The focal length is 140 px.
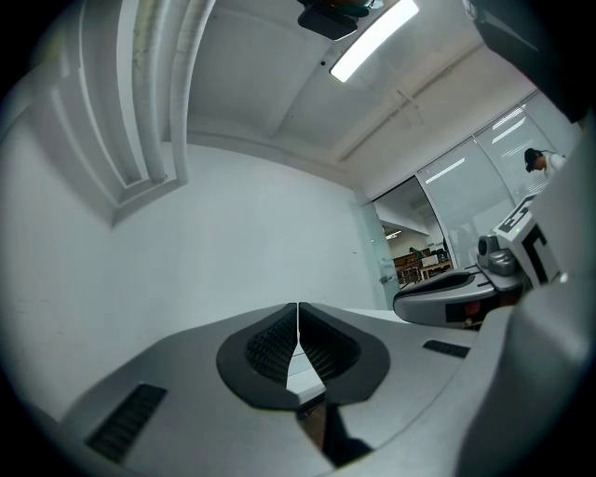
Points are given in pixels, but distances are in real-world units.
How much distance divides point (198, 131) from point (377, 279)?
2864mm

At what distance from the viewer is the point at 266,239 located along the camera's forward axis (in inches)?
43.02

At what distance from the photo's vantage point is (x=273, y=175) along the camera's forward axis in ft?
4.51

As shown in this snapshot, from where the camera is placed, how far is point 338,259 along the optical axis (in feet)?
4.64

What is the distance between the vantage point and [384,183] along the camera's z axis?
200.6cm

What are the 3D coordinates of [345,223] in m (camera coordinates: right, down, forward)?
(0.604, -0.167, 1.698)

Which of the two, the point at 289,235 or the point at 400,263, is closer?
the point at 289,235

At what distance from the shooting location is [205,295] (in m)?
0.74

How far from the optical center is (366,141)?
7.221 ft

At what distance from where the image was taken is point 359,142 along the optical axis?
2.17 metres

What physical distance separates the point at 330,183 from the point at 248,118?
4.810ft

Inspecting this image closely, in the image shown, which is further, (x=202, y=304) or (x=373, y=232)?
(x=373, y=232)

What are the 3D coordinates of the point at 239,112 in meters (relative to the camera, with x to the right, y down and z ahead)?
(-0.763, -1.646, 1.422)

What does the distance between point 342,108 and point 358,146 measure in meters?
0.90

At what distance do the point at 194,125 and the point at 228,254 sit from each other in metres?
1.69

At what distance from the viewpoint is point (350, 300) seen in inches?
51.27

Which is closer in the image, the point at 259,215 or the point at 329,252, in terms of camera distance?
the point at 259,215

